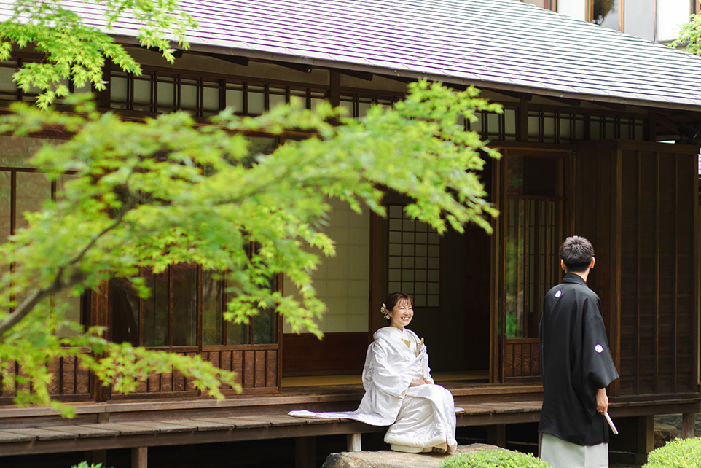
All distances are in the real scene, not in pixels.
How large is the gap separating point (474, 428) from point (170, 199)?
835 cm

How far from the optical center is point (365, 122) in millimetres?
3129

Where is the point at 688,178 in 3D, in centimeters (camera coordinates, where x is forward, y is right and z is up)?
(1030, 363, 59)

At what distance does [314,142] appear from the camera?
2.93 metres

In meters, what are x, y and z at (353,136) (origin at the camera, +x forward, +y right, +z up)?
(2.93, 0.01, 0.30)

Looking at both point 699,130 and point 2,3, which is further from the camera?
point 699,130

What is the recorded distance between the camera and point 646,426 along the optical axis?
33.7 ft

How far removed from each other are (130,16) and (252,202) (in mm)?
5214

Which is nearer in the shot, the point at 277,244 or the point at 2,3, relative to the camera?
the point at 277,244

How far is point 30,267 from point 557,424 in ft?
14.4

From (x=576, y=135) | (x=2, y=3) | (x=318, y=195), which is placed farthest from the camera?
(x=576, y=135)

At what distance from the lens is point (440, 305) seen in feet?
44.8

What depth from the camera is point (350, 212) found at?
1299 centimetres

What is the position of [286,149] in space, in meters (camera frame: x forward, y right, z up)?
(3.00, -0.20, 0.26)

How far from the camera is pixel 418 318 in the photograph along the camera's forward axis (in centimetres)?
1343

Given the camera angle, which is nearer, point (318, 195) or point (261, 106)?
point (318, 195)

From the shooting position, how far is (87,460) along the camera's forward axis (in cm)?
830

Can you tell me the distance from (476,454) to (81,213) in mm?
3931

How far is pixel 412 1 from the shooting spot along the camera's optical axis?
38.3 ft

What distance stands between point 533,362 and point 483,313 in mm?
3251

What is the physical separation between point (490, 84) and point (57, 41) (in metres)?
4.06

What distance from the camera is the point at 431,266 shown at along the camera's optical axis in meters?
13.7

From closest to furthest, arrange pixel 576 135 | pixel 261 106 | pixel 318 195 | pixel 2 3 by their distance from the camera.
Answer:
pixel 318 195 < pixel 2 3 < pixel 261 106 < pixel 576 135
